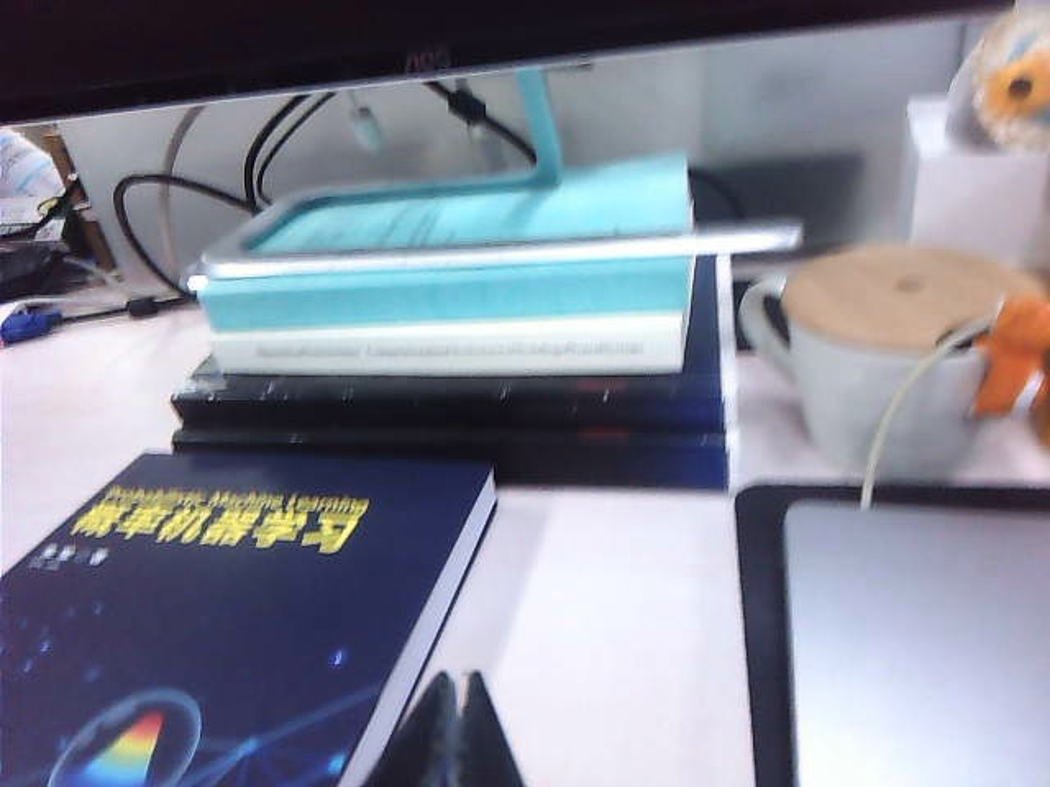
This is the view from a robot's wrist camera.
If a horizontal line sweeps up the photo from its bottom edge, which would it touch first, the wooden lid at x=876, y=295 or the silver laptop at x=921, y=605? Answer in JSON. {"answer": "the silver laptop"}
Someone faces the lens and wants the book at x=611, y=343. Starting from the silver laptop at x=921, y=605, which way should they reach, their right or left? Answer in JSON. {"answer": "right"}
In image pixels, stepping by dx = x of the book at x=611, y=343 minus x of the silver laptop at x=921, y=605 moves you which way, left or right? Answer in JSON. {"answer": "left"}
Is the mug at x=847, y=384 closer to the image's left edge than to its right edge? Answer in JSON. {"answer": "no"}
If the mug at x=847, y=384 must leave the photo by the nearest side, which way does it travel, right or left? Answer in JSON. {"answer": "right"}
